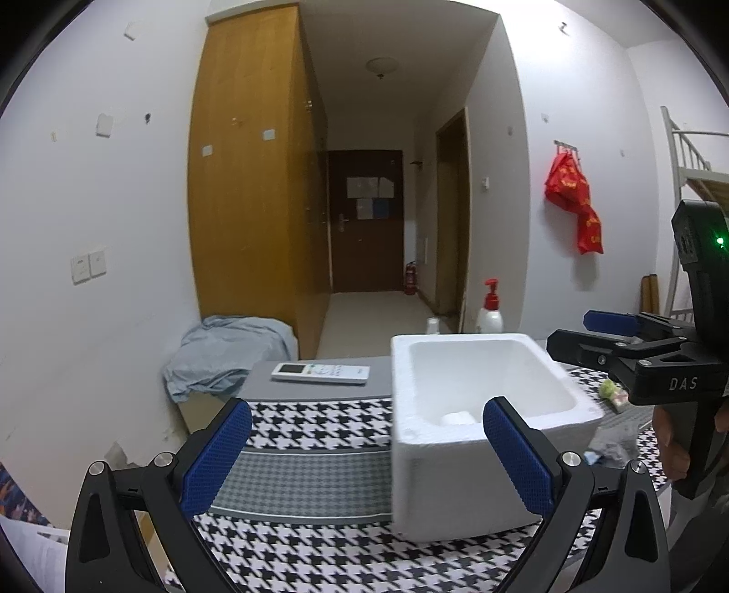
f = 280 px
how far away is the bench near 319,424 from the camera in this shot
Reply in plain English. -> The bench near 319,424 has a depth from the camera of 411mm.
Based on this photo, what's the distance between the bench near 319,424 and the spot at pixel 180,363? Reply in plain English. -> distance from the bench near 319,424 to the spot at pixel 180,363 is roughly 995mm
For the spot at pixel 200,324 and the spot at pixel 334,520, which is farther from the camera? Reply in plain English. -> Comparing the spot at pixel 200,324 with the spot at pixel 334,520, the object at greater depth is the spot at pixel 200,324.
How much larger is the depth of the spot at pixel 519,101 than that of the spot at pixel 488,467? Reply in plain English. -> The spot at pixel 519,101 sits deeper in the scene than the spot at pixel 488,467, by 885mm.
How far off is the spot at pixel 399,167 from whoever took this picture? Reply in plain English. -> Along the camera's viewing axis, the spot at pixel 399,167 is 3514mm out.
